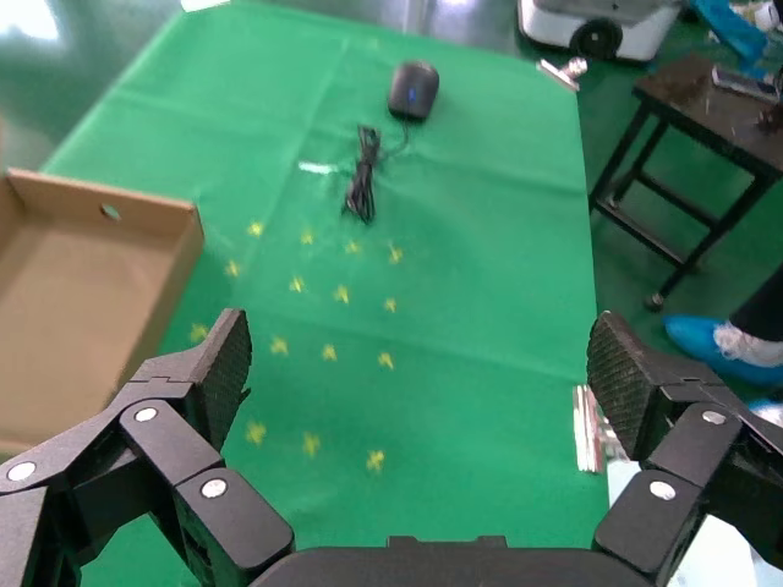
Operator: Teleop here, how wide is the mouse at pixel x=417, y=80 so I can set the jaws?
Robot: 5.6 centimeters
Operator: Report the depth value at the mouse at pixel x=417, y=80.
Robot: 65.4 centimeters
